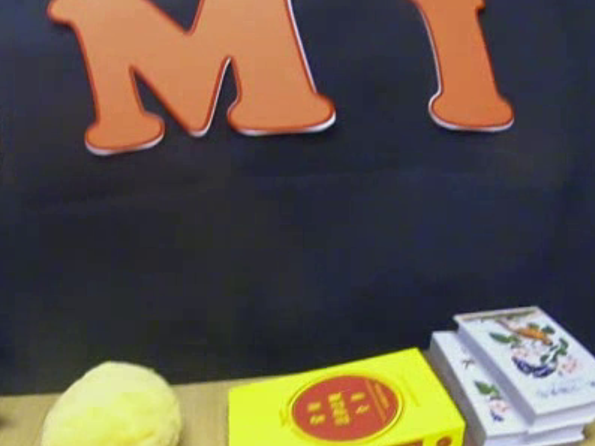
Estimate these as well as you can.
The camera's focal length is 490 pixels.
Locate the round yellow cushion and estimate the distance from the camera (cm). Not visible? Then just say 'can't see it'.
(x=113, y=424), 43.2 cm
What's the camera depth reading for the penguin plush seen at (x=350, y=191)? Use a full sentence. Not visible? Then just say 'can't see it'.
can't see it
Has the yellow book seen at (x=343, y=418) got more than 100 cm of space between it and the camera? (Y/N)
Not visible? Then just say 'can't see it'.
N
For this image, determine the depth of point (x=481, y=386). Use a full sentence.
Seen from the camera, point (x=481, y=386) lies at a depth of 56.0 cm.
